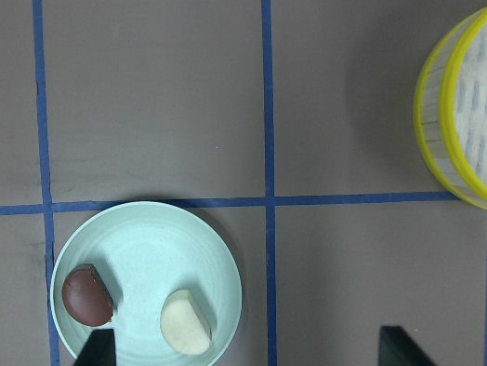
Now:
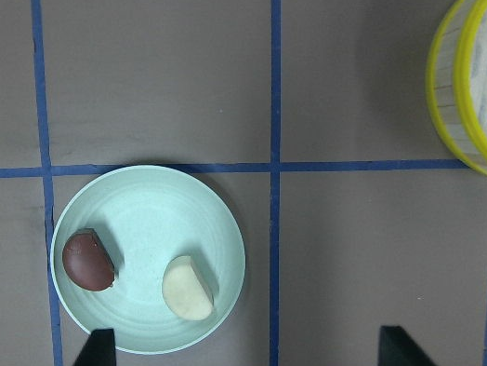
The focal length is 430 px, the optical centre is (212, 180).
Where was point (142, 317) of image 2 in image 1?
[141, 352]
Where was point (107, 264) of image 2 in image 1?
[106, 299]
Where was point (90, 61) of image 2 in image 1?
[90, 102]
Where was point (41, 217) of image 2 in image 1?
[41, 253]
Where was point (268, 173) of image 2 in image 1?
[263, 207]
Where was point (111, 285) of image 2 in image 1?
[109, 320]
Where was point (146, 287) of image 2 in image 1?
[144, 321]
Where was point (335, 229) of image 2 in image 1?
[330, 261]
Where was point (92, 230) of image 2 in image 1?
[91, 265]
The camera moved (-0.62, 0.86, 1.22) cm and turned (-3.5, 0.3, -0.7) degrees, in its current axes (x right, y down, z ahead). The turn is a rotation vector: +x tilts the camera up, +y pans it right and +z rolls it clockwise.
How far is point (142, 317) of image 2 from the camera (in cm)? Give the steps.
Same point in image 1: (141, 352)
Lens distortion: small
With the camera's turn undone = (141, 352) rotated by (3.5, -0.3, 0.7) degrees = (138, 321)
Parallax in x = 138 - 142 = -4 px, too small to triangulate
Depth: about 47.1 cm
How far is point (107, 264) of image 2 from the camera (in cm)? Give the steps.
Same point in image 1: (106, 299)
Lens distortion: small
With the camera's turn undone = (106, 299) rotated by (3.5, -0.3, 0.7) degrees = (104, 270)
Parallax in y = 270 - 264 = 6 px, too small to triangulate
Depth: about 43.5 cm
